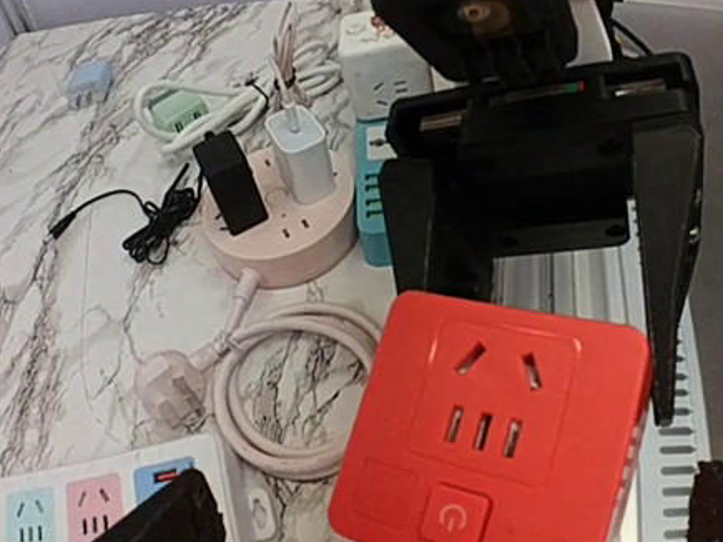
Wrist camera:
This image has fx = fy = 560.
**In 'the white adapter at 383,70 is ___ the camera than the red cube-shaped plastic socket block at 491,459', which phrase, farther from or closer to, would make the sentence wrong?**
closer to

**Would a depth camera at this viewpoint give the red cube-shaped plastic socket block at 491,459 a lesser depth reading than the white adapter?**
yes

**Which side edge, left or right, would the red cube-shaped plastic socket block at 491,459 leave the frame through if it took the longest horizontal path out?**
left

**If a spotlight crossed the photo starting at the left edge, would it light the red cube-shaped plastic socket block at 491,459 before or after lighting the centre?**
after

